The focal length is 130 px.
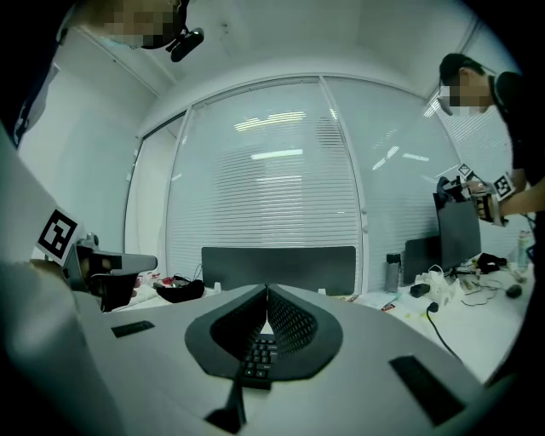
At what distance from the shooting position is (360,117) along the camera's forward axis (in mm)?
601

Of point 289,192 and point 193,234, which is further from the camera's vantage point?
point 193,234

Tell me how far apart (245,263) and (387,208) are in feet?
2.551

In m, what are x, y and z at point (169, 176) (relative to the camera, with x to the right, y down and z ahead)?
(-0.773, -0.340, 0.811)

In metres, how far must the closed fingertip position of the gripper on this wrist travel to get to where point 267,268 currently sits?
0.509

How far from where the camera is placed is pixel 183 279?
25.69 inches

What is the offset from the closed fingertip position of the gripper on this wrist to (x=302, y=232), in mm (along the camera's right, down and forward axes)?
(161, 5, 499)

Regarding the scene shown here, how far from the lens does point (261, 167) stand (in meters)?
0.695

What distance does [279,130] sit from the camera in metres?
0.710

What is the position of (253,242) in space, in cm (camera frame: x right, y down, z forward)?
(-8.8, 10.9, 64.5)

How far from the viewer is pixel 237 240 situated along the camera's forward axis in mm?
662

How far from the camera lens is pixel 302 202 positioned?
62.5cm

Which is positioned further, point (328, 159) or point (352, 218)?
point (328, 159)

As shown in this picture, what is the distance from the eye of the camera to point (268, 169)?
0.685 meters

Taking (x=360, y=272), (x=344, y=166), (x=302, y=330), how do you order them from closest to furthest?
(x=302, y=330), (x=360, y=272), (x=344, y=166)

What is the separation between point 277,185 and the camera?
662 millimetres

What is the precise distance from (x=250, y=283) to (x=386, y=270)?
0.679 m

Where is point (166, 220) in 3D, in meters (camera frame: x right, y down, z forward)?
(-0.746, 0.001, 0.775)

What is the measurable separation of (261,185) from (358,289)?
72.3 cm

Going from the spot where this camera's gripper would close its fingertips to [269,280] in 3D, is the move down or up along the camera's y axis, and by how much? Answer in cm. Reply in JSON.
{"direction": "down", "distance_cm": 23.1}

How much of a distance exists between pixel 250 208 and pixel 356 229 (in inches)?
21.48

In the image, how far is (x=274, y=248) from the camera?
1.948ft

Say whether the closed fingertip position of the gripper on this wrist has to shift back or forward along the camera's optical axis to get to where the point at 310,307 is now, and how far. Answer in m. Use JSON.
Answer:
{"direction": "back", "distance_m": 0.039}

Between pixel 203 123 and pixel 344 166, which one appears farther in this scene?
pixel 203 123

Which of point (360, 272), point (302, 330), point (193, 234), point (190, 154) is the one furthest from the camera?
point (190, 154)

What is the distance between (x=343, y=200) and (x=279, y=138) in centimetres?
51.8

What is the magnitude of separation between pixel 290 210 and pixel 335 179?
0.287m
